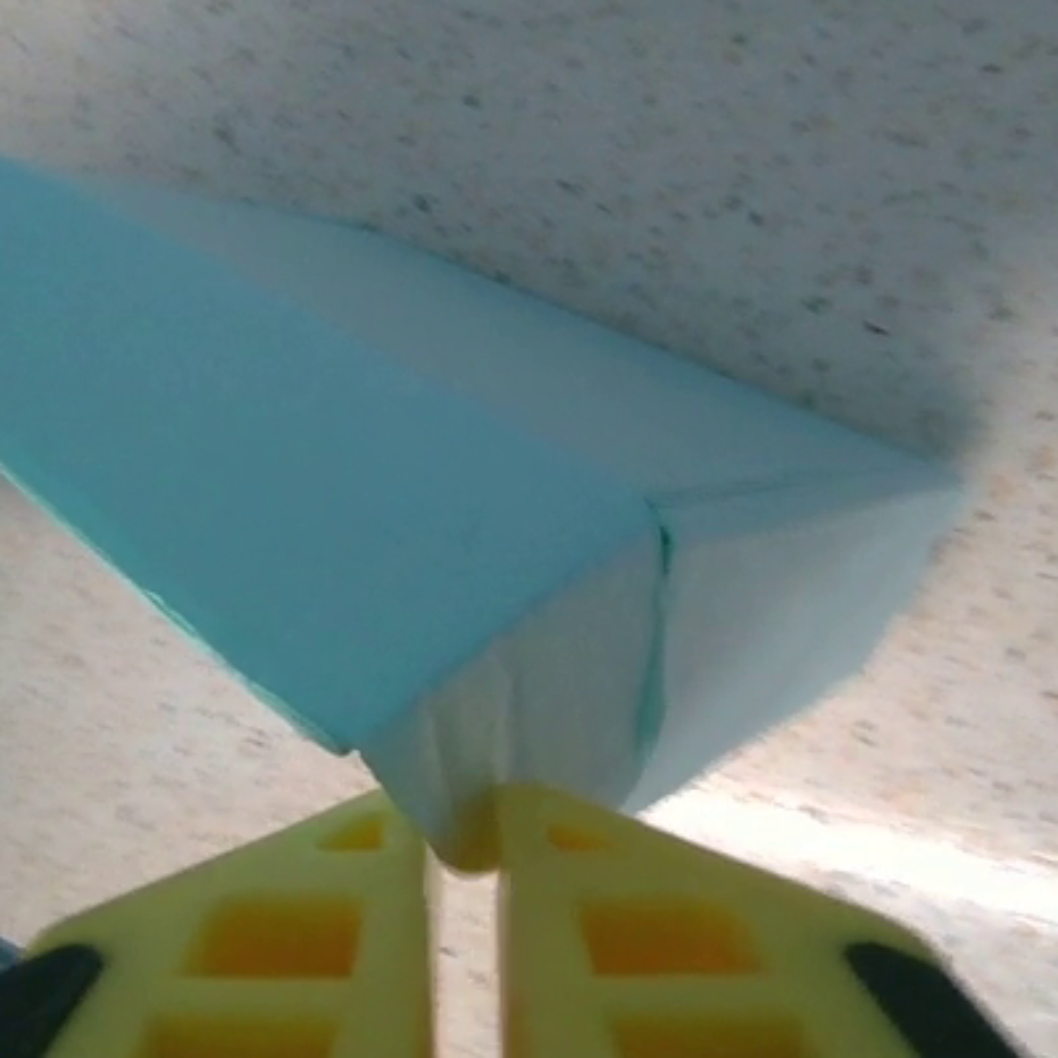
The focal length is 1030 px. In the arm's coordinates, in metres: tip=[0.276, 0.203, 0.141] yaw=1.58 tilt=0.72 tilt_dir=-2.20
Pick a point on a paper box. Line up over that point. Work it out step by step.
Paper box: at (496, 540)
Going straight down, the gripper lands at: (613, 744)
Error right in the image ≈ 0.001 m
Error up in the image ≈ 0.027 m
Image right, in the arm's axes = (cos(yaw), sin(yaw)) = (cos(1.58), sin(1.58)) = (-0.009, 1.000)
Image up, in the arm's axes = (-sin(yaw), cos(yaw)) = (-1.000, -0.009)
Move = error right * image right + error up * image up = 0.001 * (-0.009, 1.000) + 0.027 * (-1.000, -0.009) = (-0.027, 0.001) m
Target = tip + move = (0.276, 0.203) + (-0.027, 0.001) = (0.249, 0.204) m
Distance to move = sqrt((-0.027)^2 + 0.001^2) = 0.027 m
Lined up before moving (within 0.02 m)? 0.027 >= 0.02, so no
